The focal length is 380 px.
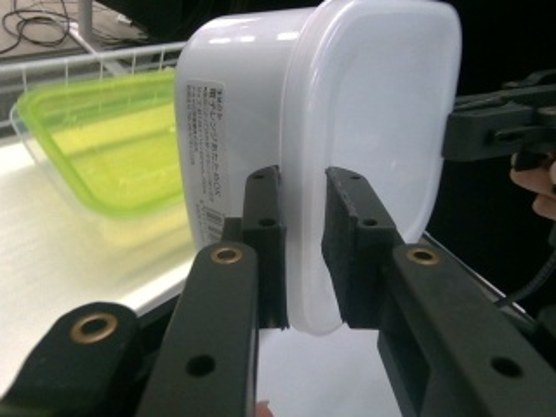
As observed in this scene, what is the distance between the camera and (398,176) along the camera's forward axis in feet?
0.608

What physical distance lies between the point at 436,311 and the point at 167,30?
6.560ft

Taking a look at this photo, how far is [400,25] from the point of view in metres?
0.150

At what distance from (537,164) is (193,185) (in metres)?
0.203

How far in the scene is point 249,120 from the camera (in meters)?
0.145

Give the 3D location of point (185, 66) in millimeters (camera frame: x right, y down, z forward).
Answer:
(-41, -63, 167)

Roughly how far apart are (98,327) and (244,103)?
10.4 cm

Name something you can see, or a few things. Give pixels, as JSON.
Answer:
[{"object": "green translucent container", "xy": [110, 148]}]

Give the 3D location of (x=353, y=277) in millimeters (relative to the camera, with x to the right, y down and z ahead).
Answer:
(17, 16, 87)

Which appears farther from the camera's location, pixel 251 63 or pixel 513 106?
pixel 513 106

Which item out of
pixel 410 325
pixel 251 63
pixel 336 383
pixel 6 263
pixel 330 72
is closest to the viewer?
pixel 410 325

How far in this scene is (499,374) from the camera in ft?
0.164

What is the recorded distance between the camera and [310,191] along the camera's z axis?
0.120 m

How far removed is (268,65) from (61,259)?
0.373 metres

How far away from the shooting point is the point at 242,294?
0.213 feet

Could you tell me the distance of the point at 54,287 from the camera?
1.264ft

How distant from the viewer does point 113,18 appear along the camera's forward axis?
6.670ft
